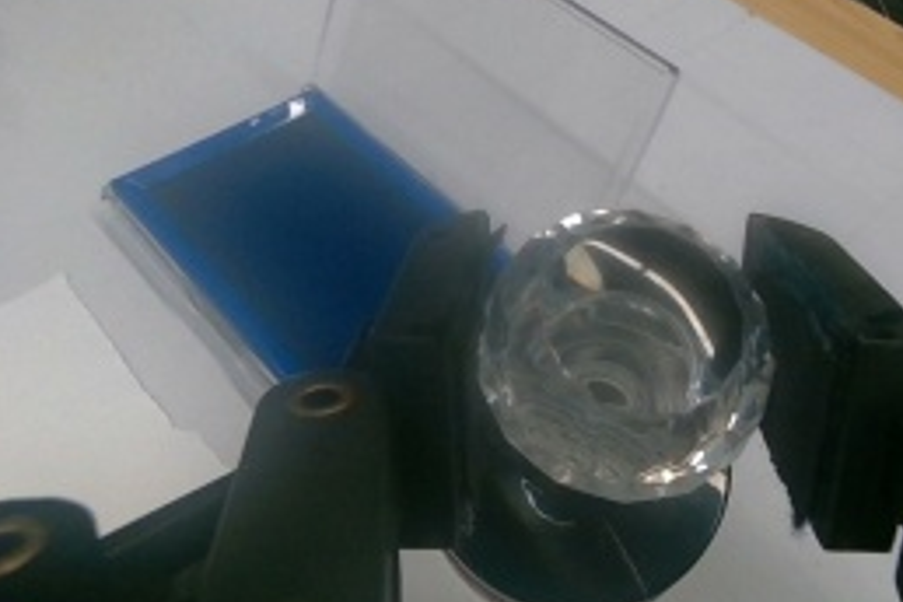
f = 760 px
is a 75 millimeters opening between the fingers too small for the faceted crystal knob? Return JSON. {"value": false}
To reach where the faceted crystal knob sits, must the paper at (8,414) move closer to the camera or farther from the camera? Return JSON. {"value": "closer"}
Across the image, toward the faceted crystal knob, which way does the paper at (8,414) need to go? Left or right? Return JSON. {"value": "right"}
